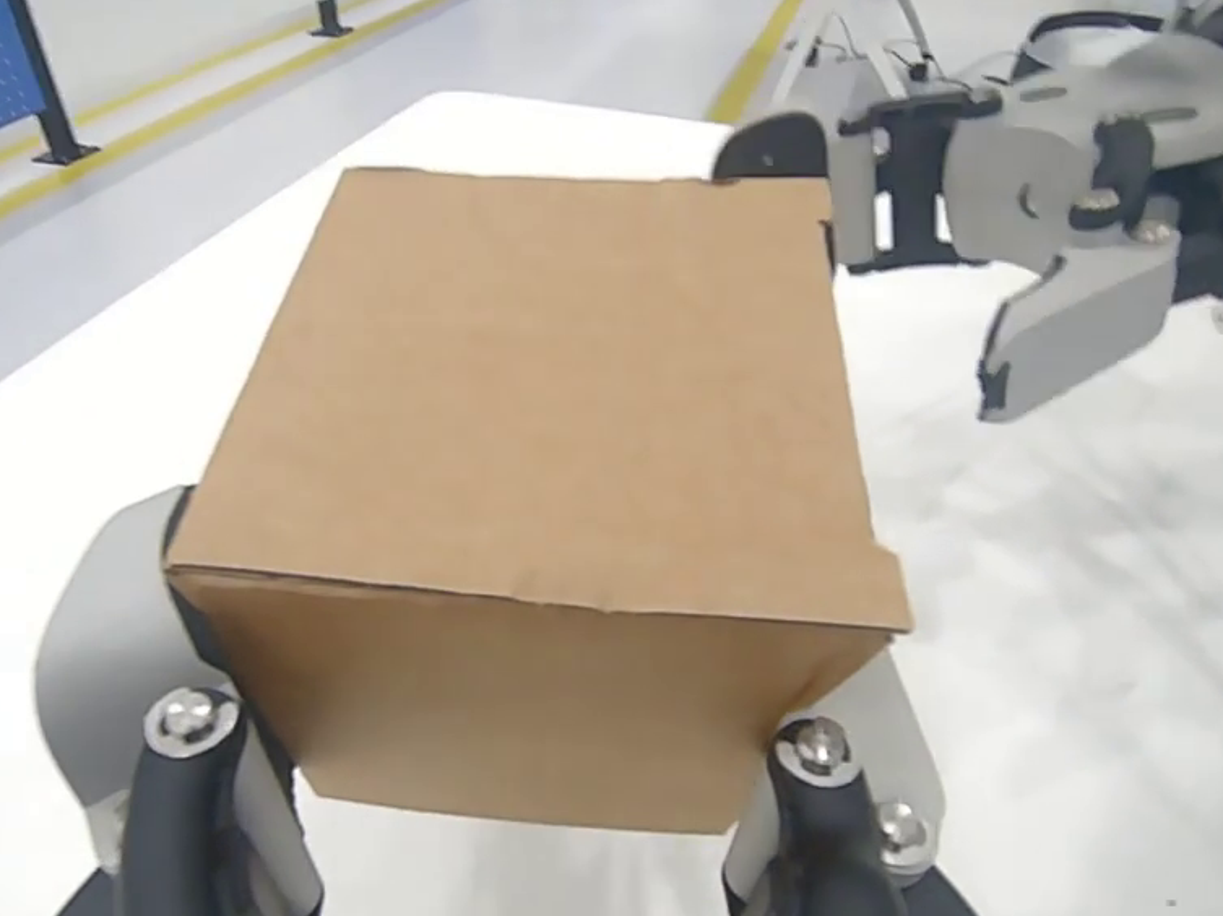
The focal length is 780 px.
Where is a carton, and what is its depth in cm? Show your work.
Location: (544, 479)
Opposite edges: (192, 493), (869, 509)
Apparent span = sqrt((869 - 192)^2 + (509 - 493)^2) = 677 px
Physical span ≈ 7.7 cm
Depth = focal length * physical span / apparent span = 780 * 7.7 / 677 = 8.9 cm
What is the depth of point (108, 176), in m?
2.04
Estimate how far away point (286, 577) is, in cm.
8.2
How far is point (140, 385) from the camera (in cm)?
34.1
